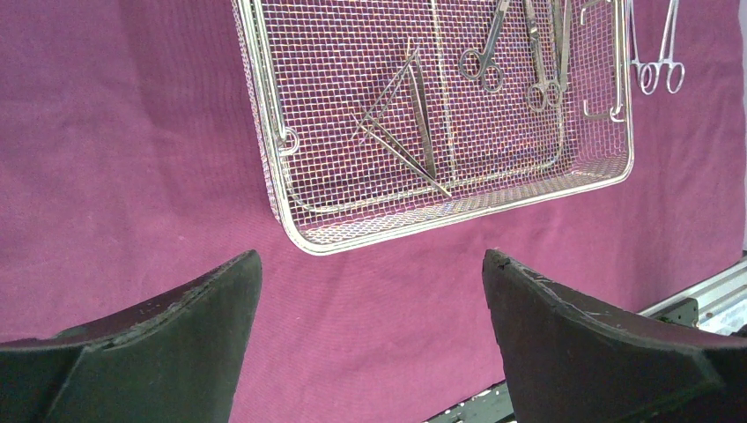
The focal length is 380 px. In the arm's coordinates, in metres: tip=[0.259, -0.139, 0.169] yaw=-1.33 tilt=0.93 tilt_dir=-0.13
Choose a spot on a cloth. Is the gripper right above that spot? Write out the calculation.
Cloth: pixel (136, 204)
Where the gripper would land: (306, 236)
Offset right in the image ≈ -0.099 m
Offset up in the image ≈ 0.021 m
Image right, in the arm's axes = (cos(yaw), sin(yaw)) = (cos(-1.33), sin(-1.33)) = (0.238, -0.971)
Image up, in the arm's axes = (-sin(yaw), cos(yaw)) = (0.971, 0.238)
Move = offset right × image right + offset up × image up = -0.099 × (0.238, -0.971) + 0.021 × (0.971, 0.238) = (-0.003, 0.101) m
Goal = tip + move = (0.259, -0.139) + (-0.003, 0.101) = (0.256, -0.038) m
Length of the move = √((-0.003)² + 0.101²) = 0.101 m
Lined up (within 0.02 m)? 0.101 ≥ 0.02, so no
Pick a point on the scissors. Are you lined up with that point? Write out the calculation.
Scissors: pixel (486, 57)
Where the gripper would land: (306, 236)
Offset right in the image ≈ 0.192 m
Offset up in the image ≈ 0.158 m
Image right, in the arm's axes = (cos(yaw), sin(yaw)) = (cos(-1.33), sin(-1.33)) = (0.238, -0.971)
Image up, in the arm's axes = (-sin(yaw), cos(yaw)) = (0.971, 0.238)
Move = offset right × image right + offset up × image up = 0.192 × (0.238, -0.971) + 0.158 × (0.971, 0.238) = (0.199, -0.149) m
Goal = tip + move = (0.259, -0.139) + (0.199, -0.149) = (0.458, -0.288) m
Length of the move = √(0.199² + (-0.149)²) = 0.249 m
Lined up (within 0.02 m)? 0.249 ≥ 0.02, so no
